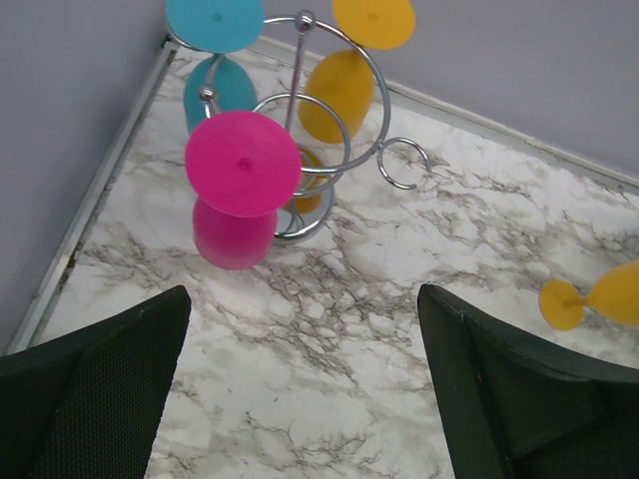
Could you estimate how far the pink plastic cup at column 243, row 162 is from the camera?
25.7 centimetres
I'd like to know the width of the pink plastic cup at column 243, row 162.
6.4 centimetres
